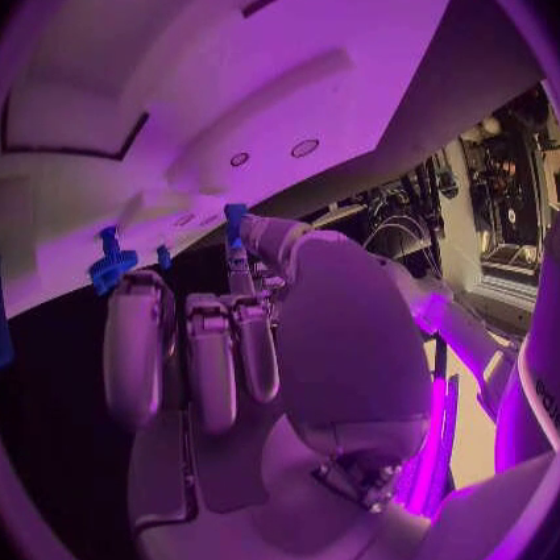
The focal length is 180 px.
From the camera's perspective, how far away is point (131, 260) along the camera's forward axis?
0.155 metres

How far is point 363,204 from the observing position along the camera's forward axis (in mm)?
1314

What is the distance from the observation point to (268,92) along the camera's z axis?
61 millimetres

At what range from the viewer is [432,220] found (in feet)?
1.453

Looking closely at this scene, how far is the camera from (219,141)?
0.075 meters

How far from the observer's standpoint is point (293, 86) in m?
0.060

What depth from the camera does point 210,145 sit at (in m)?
0.076

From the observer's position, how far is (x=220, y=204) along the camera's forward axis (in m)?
0.161
